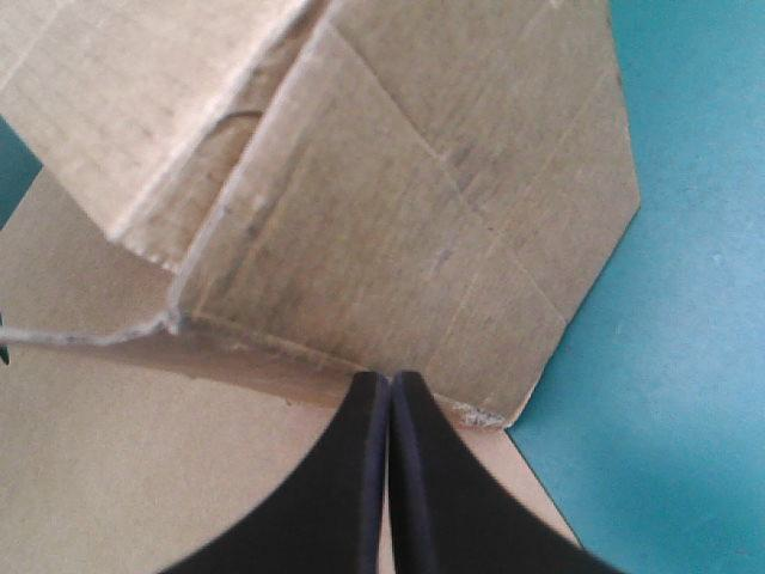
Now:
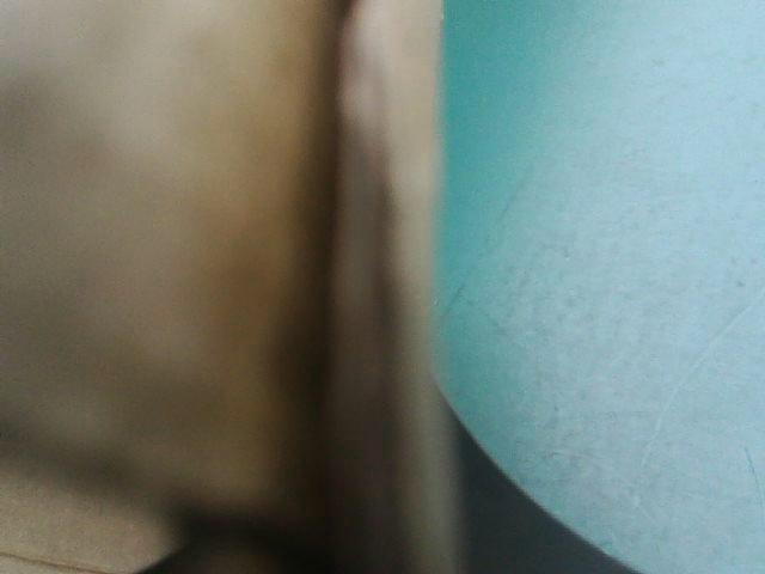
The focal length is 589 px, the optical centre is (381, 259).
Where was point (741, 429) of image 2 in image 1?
out of view
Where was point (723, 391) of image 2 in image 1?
out of view
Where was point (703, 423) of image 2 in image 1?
out of view
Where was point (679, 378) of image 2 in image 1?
out of view
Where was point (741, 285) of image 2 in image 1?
out of view
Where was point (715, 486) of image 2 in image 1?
out of view
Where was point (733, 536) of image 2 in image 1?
out of view
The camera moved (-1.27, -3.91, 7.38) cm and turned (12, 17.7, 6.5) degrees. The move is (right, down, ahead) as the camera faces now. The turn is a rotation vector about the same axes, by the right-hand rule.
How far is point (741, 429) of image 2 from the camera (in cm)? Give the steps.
In image 1: out of view, so can't triangulate
Estimated depth ~ 17.0 cm
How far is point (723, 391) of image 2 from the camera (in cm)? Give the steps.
In image 1: out of view, so can't triangulate
Estimated depth ~ 17.5 cm
